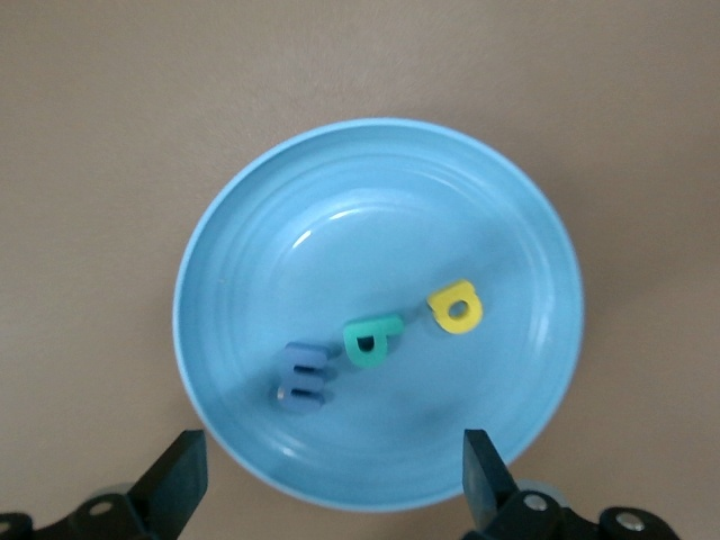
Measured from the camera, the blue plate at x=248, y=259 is 0.22 metres away.
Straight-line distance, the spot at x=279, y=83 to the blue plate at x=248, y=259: 0.09 metres.
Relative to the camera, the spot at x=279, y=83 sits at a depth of 0.21 metres.
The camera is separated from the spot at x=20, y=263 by 0.22 metres.
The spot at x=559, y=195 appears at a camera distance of 0.23 metres.
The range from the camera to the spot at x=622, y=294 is 0.24 metres.
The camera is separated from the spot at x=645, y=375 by 0.25 metres.
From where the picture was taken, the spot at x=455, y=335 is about 0.23 metres away.
